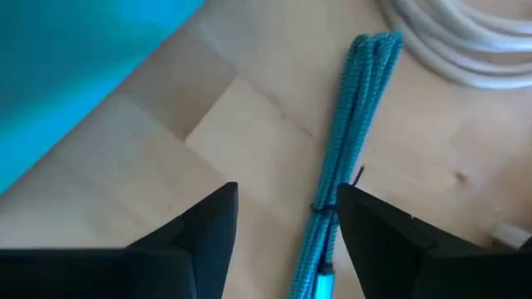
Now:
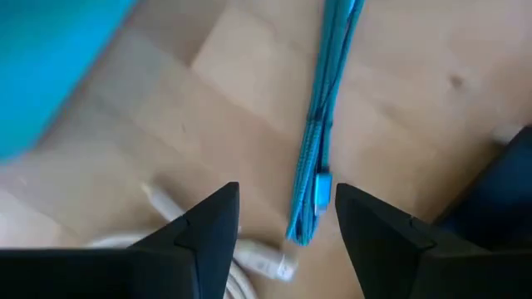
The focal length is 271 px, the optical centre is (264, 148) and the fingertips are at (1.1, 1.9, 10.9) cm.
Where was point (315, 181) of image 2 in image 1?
[317, 281]
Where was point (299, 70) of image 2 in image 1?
[306, 156]
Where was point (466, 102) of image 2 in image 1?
[469, 198]
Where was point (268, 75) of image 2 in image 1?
[272, 158]
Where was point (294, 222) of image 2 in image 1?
out of view
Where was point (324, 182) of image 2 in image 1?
[326, 282]
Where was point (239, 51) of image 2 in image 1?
[241, 129]
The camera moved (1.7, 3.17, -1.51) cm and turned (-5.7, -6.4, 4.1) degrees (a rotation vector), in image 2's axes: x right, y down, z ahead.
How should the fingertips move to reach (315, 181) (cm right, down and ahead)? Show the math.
In image 1: (317, 281)
Lens distortion: small
Without the rotation = (317, 281) rotated by (5.7, 6.4, -4.1) degrees = (355, 247)
Disparity in y = 247 - 181 = 66 px
Pixels from centre = 247 - 148 = 99 px
Depth = (focal length * move down - pixels from centre * move ahead) / disparity = (271 * 3.17 - 99 * (-1.51)) / 66 = (859.07 - (-149.49)) / 66 = 1008.56 / 66 = 15.3 cm
Right of the camera = (x - centre x) * depth / focal length = (315 - 264) * 15.3 / 271 = 2.9 cm
Down from the camera = (y - centre y) * depth / focal length = (181 - 148) * 15.3 / 271 = 1.9 cm
From the fingertips = (right, down, depth) - fingertips = (2.9, 1.9, 15.3) - (1.1, 1.9, 10.9) = (1.8, 0.0, 4.4) cm
Between the fingers? no
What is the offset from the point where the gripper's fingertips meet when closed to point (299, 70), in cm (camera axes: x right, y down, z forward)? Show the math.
In image 1: (306, 156)
Lens distortion: small
Without the rotation = (306, 156) rotated by (5.7, 6.4, -4.1) degrees = (337, 125)
Disparity in y = 125 - 70 = 55 px
Pixels from centre = 125 - 148 = -23 px
Depth = (focal length * move down - pixels from centre * move ahead) / disparity = (271 * 3.17 - (-23) * (-1.51)) / 55 = (859.07 - 34.73) / 55 = 824.34 / 55 = 15.0 cm
Right of the camera = (x - centre x) * depth / focal length = (299 - 264) * 15.0 / 271 = 1.9 cm
Down from the camera = (y - centre y) * depth / focal length = (70 - 148) * 15.0 / 271 = -4.3 cm
From the fingertips = (right, down, depth) - fingertips = (1.9, -4.3, 15.0) - (1.1, 1.9, 10.9) = (0.8, -6.2, 4.1) cm
Between the fingers? no
